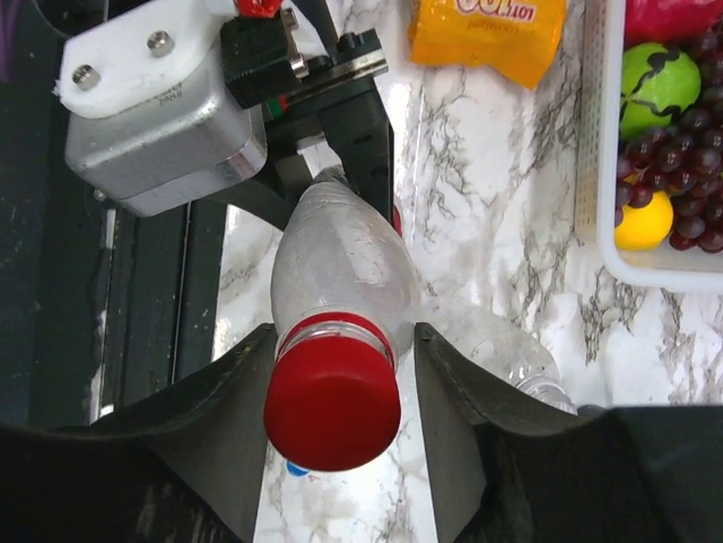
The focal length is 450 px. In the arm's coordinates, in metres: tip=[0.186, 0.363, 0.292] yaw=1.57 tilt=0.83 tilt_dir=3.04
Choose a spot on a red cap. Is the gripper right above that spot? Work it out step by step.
Red cap: pixel (332, 410)
Spot straight below the gripper: (346, 332)
Offset right in the image ≈ -0.006 m
Offset up in the image ≈ -0.008 m
Image right, in the arm's axes = (cos(yaw), sin(yaw)) = (cos(1.57), sin(1.57)) = (0.001, 1.000)
Image up, in the arm's axes = (-sin(yaw), cos(yaw)) = (-1.000, 0.001)
Move = offset right * image right + offset up * image up = -0.006 * (0.001, 1.000) + (-0.008) * (-1.000, 0.001) = (0.008, -0.006) m
Goal = tip + move = (0.186, 0.363) + (0.008, -0.006) = (0.194, 0.357) m
Length of the move = sqrt(0.008^2 + (-0.006)^2) = 0.010 m
Lined up (within 0.02 m)? 0.010 < 0.02, so yes
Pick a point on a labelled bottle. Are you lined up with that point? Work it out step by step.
Labelled bottle: pixel (345, 287)
Spot straight below the gripper: (346, 332)
Offset right in the image ≈ 0.000 m
Offset up in the image ≈ 0.015 m
Image right, in the arm's axes = (cos(yaw), sin(yaw)) = (cos(1.57), sin(1.57)) = (0.001, 1.000)
Image up, in the arm's axes = (-sin(yaw), cos(yaw)) = (-1.000, 0.001)
Move = offset right * image right + offset up * image up = 0.000 * (0.001, 1.000) + 0.015 * (-1.000, 0.001) = (-0.015, 0.000) m
Goal = tip + move = (0.186, 0.363) + (-0.015, 0.000) = (0.171, 0.363) m
Length of the move = sqrt((-0.015)^2 + 0.000^2) = 0.015 m
Lined up (within 0.02 m)? 0.015 < 0.02, so yes
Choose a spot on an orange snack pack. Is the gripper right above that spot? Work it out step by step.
Orange snack pack: pixel (511, 36)
Spot straight below the gripper: (346, 332)
Offset right in the image ≈ 0.161 m
Offset up in the image ≈ 0.211 m
Image right, in the arm's axes = (cos(yaw), sin(yaw)) = (cos(1.57), sin(1.57)) = (0.001, 1.000)
Image up, in the arm's axes = (-sin(yaw), cos(yaw)) = (-1.000, 0.001)
Move = offset right * image right + offset up * image up = 0.161 * (0.001, 1.000) + 0.211 * (-1.000, 0.001) = (-0.211, 0.161) m
Goal = tip + move = (0.186, 0.363) + (-0.211, 0.161) = (-0.025, 0.524) m
Length of the move = sqrt((-0.211)^2 + 0.161^2) = 0.265 m
Lined up (within 0.02 m)? 0.265 >= 0.02, so no
